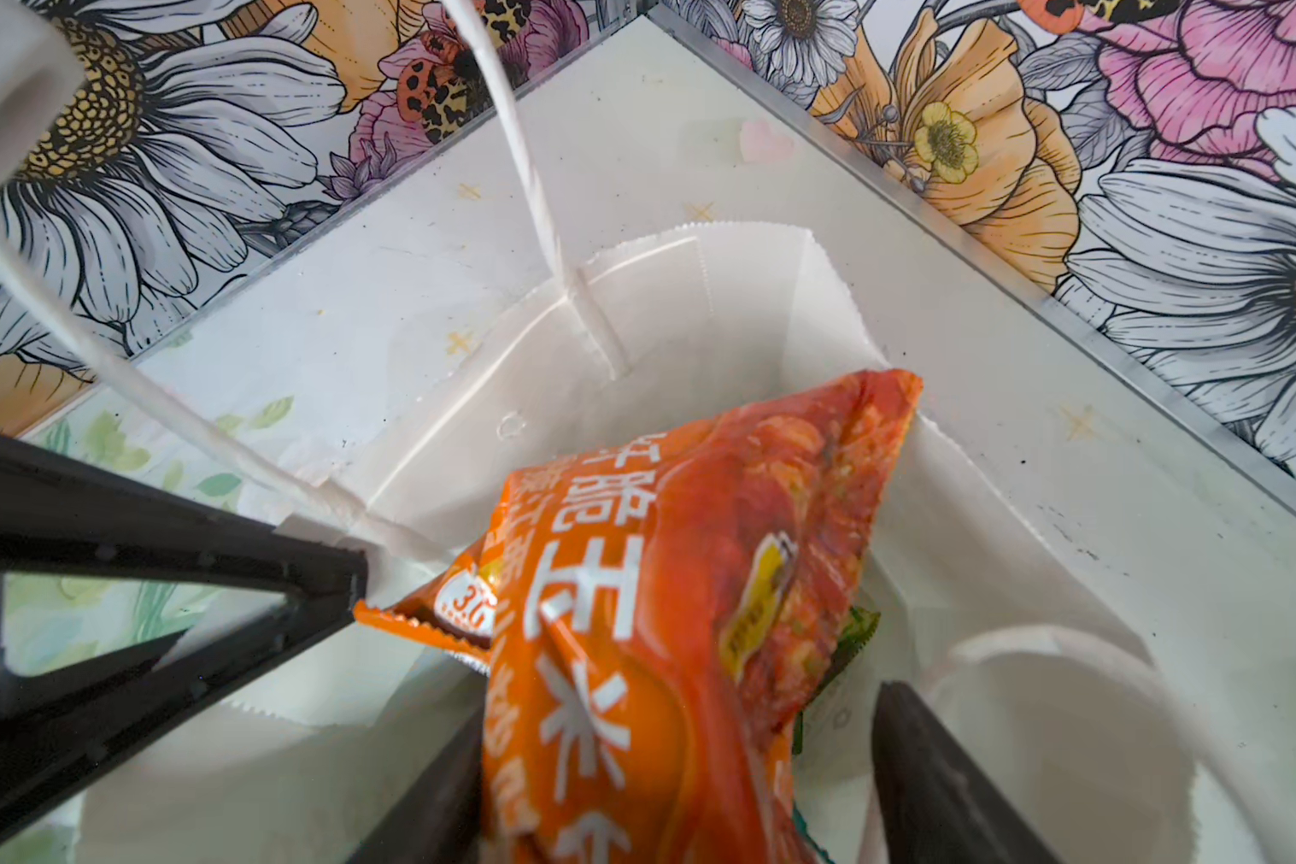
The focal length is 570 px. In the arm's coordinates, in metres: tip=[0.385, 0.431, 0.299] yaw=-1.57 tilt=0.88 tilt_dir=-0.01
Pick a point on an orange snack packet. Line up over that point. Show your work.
Orange snack packet: at (643, 602)
Going straight down, the gripper lands at: (692, 718)
Gap right in the picture ≈ -0.008 m
Gap up in the picture ≈ 0.015 m
Picture right, in the arm's axes = (cos(yaw), sin(yaw)) = (cos(-1.57), sin(-1.57)) = (0.001, -1.000)
Picture up, in the arm's axes = (-sin(yaw), cos(yaw)) = (1.000, 0.001)
Move = gap right · picture right + gap up · picture up = -0.008 · (0.001, -1.000) + 0.015 · (1.000, 0.001) = (0.015, 0.008) m
New position = tip + move = (0.385, 0.431) + (0.015, 0.008) = (0.400, 0.439) m
Length of the move = √(0.015² + 0.008²) = 0.017 m
Lined up before moving (within 0.02 m)? 0.017 < 0.02, so yes
